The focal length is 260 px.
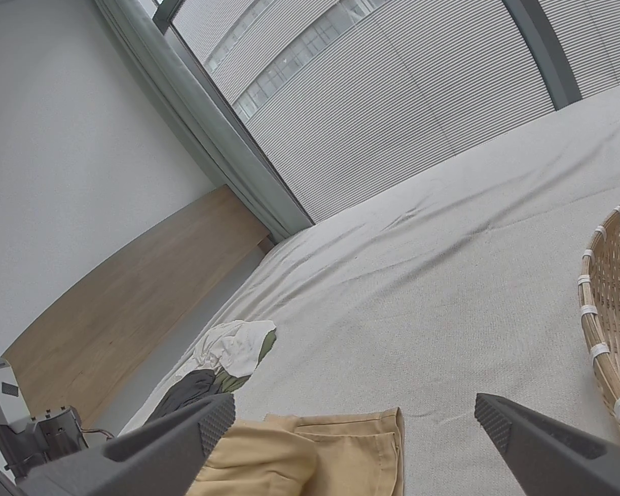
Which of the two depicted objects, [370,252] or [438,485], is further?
[370,252]

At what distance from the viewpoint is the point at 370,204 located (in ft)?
3.454

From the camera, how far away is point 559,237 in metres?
0.253

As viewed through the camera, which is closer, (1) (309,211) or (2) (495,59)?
(2) (495,59)

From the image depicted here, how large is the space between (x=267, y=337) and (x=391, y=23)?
1.251 meters

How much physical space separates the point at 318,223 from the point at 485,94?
3.253 feet

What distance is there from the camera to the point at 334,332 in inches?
17.38

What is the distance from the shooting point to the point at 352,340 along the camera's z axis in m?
0.389

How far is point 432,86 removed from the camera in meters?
0.937

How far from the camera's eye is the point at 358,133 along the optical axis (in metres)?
1.187

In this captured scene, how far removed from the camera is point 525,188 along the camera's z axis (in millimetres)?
395

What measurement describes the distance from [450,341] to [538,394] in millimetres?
120

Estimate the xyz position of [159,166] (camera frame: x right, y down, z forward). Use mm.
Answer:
(-827, -447, 1343)

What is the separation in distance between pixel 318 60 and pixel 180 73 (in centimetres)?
72.8

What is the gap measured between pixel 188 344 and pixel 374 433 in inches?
42.31

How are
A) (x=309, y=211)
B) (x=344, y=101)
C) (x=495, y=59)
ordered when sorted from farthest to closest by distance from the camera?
(x=309, y=211)
(x=344, y=101)
(x=495, y=59)

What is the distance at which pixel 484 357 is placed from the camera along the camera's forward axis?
0.700 ft

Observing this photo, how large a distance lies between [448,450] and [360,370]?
166 millimetres

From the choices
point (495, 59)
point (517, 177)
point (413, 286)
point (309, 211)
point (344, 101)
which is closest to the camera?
point (413, 286)

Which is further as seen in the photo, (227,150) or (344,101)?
(227,150)

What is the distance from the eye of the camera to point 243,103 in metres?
1.374

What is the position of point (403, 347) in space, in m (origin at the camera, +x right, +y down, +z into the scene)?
(0.117, 0.127, 0.306)

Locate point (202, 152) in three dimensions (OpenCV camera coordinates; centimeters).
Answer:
(-61.5, -53.7, 142.7)
